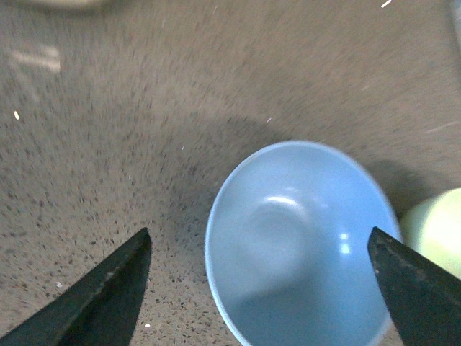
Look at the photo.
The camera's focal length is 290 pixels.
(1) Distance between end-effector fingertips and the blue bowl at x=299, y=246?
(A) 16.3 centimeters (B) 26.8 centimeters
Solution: (A)
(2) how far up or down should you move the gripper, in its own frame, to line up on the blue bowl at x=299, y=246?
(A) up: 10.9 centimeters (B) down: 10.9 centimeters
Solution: (B)
